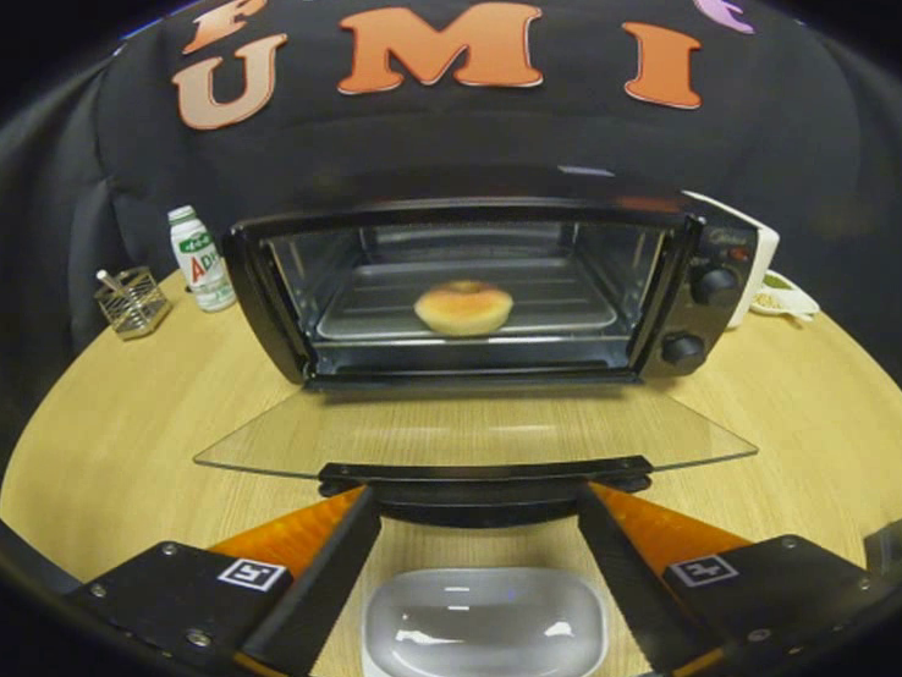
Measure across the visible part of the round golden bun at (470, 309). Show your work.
True size ≈ 7.2 cm
Edge pixels: (413, 309), (511, 309)
Size in pixels = 511 - 413 = 98 px
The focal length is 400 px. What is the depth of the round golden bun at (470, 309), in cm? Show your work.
Distance from the camera = focal length · true size / size in pixels = 400 · 7.2 / 98 = 29.4 cm
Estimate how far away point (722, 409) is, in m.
0.33
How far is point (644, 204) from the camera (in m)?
0.23
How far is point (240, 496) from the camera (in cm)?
25.1
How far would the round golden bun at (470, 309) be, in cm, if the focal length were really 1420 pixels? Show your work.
Distance from the camera = focal length · true size / size in pixels = 1420 · 7.2 / 98 = 104.3 cm
